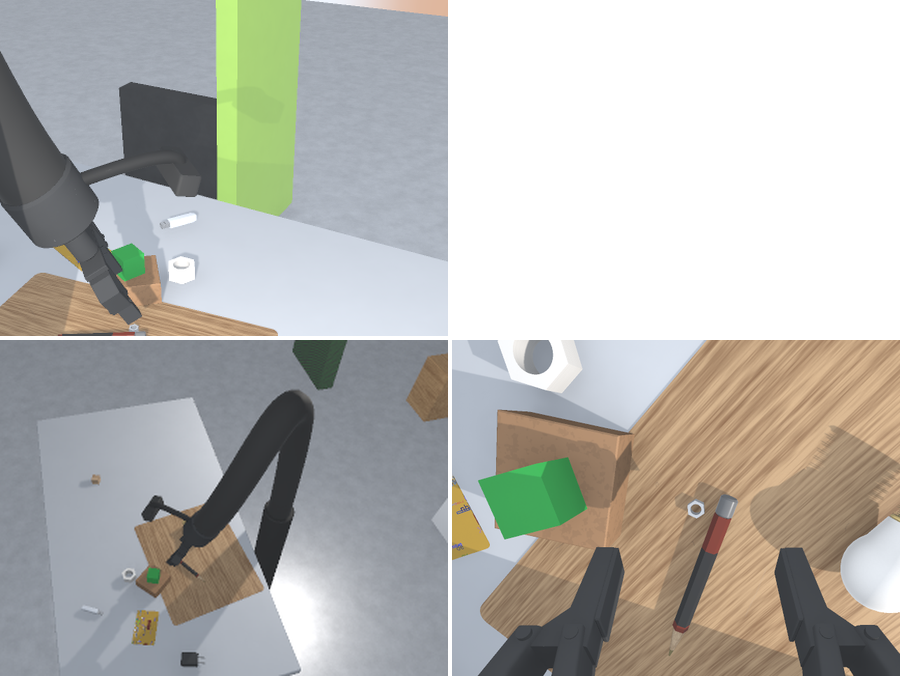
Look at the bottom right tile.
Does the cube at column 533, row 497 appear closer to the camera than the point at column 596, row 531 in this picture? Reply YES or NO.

YES

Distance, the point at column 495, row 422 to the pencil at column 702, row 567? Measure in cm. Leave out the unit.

15

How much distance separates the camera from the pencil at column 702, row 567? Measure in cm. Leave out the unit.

19

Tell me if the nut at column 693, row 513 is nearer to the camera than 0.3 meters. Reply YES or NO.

YES

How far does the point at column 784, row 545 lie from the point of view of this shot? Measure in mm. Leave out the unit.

187

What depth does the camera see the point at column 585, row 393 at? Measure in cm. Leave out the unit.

18

